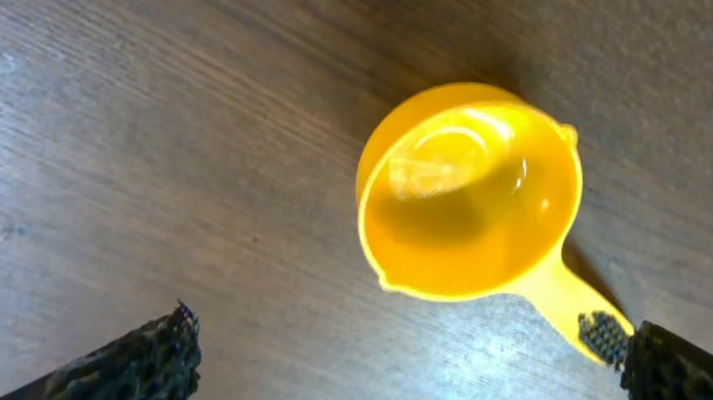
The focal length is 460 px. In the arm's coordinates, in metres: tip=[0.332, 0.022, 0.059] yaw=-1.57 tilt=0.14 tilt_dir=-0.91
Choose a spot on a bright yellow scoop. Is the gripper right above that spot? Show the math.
Bright yellow scoop: at (471, 176)
Spot straight below the gripper: (398, 225)
Offset right in the picture ~ 0.025 m
Offset up in the picture ~ 0.012 m
Picture right, in the arm's axes = (cos(yaw), sin(yaw)) = (cos(-1.57), sin(-1.57)) = (0.001, -1.000)
Picture up, in the arm's axes = (-sin(yaw), cos(yaw)) = (1.000, 0.001)
Move = offset right * picture right + offset up * picture up = 0.025 * (0.001, -1.000) + 0.012 * (1.000, 0.001) = (0.012, -0.025) m
Goal = tip + move = (0.332, 0.022) + (0.012, -0.025) = (0.344, -0.003) m
Length of the move = sqrt(0.012**2 + (-0.025)**2) = 0.028 m
Lined up (within 0.02 m)? 0.028 >= 0.02, so no
